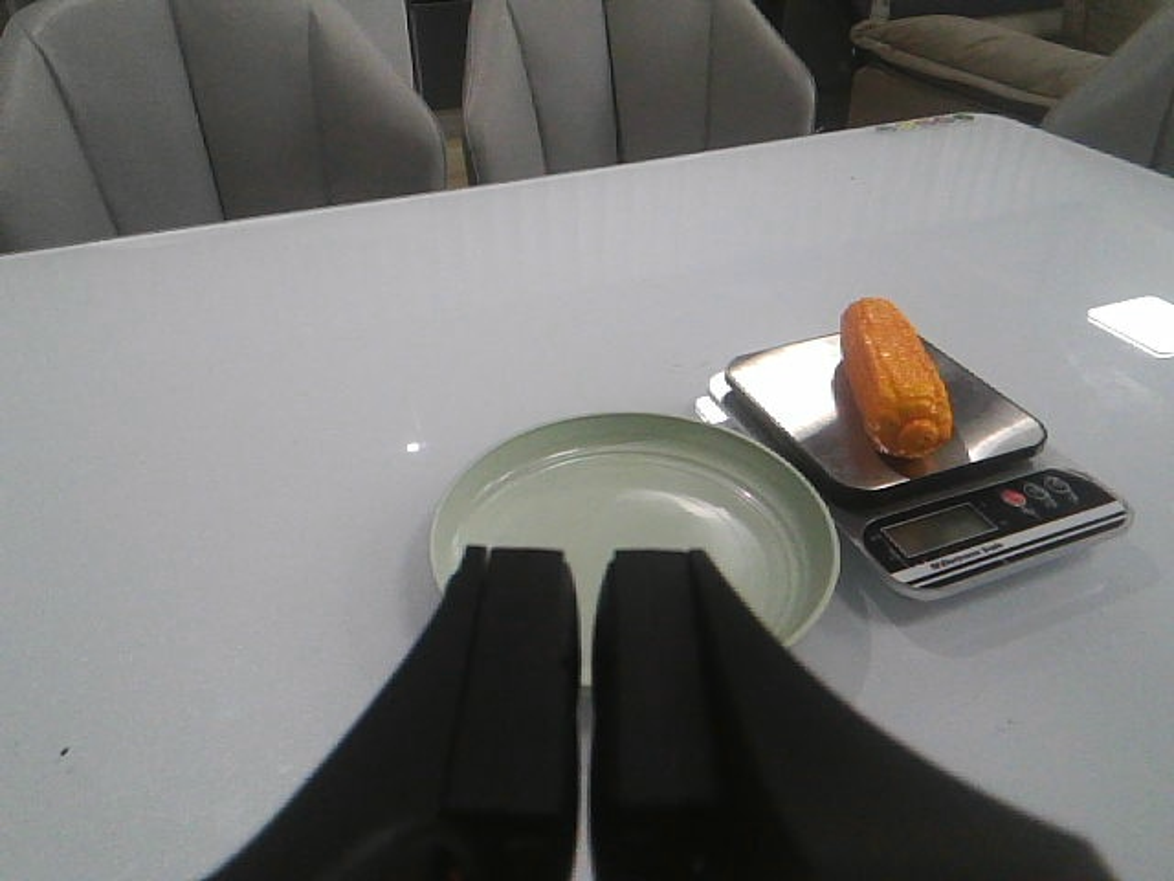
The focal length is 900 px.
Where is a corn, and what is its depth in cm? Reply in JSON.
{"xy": [899, 390], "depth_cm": 45.3}
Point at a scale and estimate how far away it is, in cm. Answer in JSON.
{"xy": [993, 505], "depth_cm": 46.2}
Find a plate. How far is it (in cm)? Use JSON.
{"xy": [584, 487], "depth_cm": 49.9}
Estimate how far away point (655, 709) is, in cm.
8.6
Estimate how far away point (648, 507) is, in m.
0.488
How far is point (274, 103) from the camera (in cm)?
106.6
